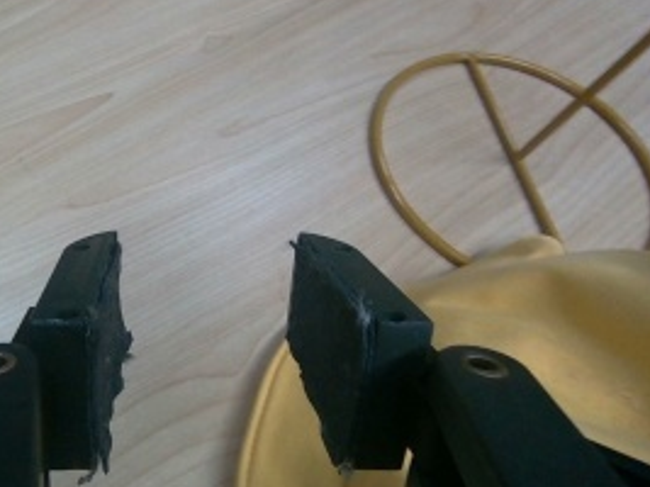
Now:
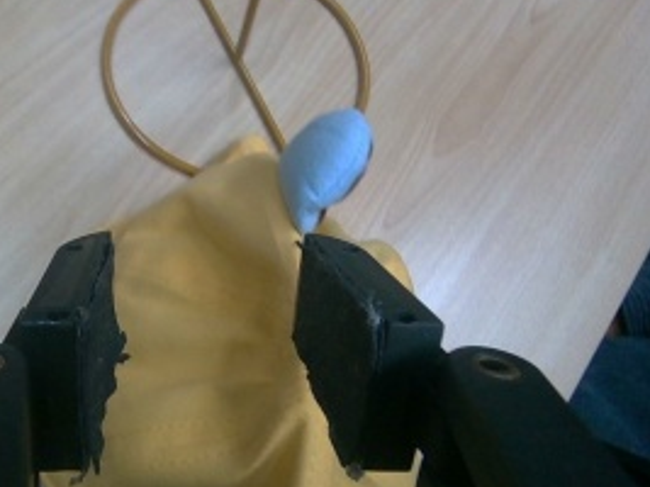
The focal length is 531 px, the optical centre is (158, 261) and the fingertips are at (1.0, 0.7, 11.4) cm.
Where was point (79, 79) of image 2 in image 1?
[344, 135]
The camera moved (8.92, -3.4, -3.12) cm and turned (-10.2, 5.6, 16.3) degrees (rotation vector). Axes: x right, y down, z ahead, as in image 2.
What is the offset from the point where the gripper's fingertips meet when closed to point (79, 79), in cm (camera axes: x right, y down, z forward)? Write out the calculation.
In image 1: (344, 135)
Lens distortion: small
Corrected for the turn = (344, 135) rotated by (10.2, -5.6, -16.3) degrees = (241, -8)
Disparity in x = 241 − 79 = 162 px
Pixels from centre = 241 − 158 = 83 px
Depth = (focal length × move right − pixels from centre × move ahead) ÷ disparity = (531 × 8.92 − 83 × (-3.12)) ÷ 162 = (4736.52 − (-258.96)) ÷ 162 = 4995.48 ÷ 162 = 30.8 cm
Right of the camera = (x − centre x) × depth ÷ focal length = (79 − 158) × 30.8 ÷ 531 = -4.6 cm
Down from the camera = (y − centre y) × depth ÷ focal length = (79 − 261) × 30.8 ÷ 531 = -10.6 cm
Offset = (right, down, depth) − fingertips = (-4.6, -10.6, 30.8) − (1.0, 0.7, 11.4) = (-5.6, -11.3, 19.4) cm
If I closed now, would that point be between the fingertips? no
